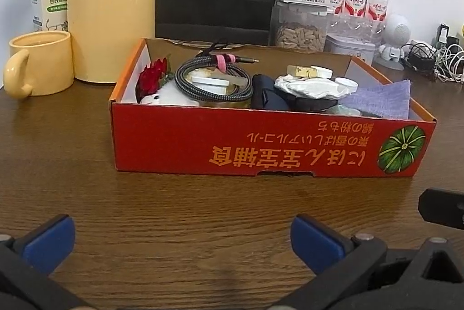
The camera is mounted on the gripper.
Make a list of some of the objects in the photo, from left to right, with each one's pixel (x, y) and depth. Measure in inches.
yellow mug: [39, 63]; 17.4 in
red cardboard box: [146, 138]; 11.6 in
coiled black cable: [244, 93]; 14.1 in
clear plastic jar: [299, 27]; 24.1 in
purple cloth: [391, 100]; 13.4 in

